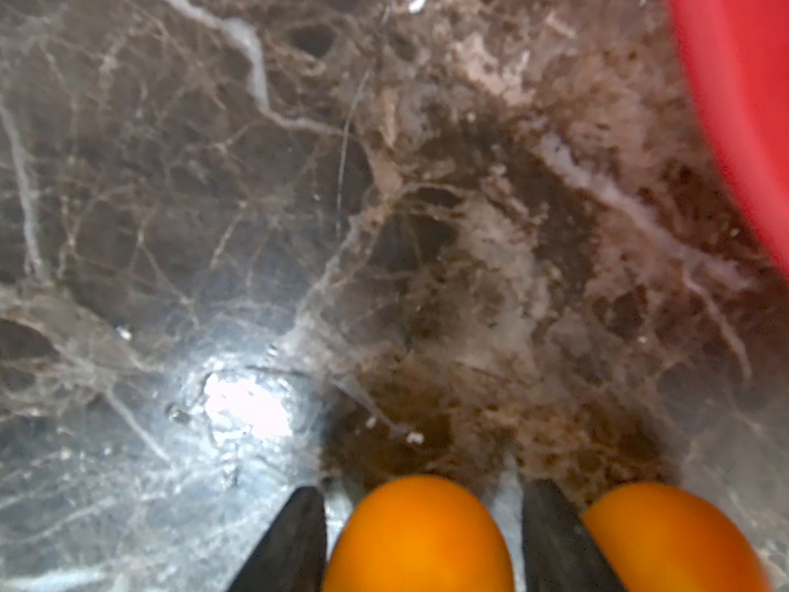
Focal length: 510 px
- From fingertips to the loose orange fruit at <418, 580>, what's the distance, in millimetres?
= 18
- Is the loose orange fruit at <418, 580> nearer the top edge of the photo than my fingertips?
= no
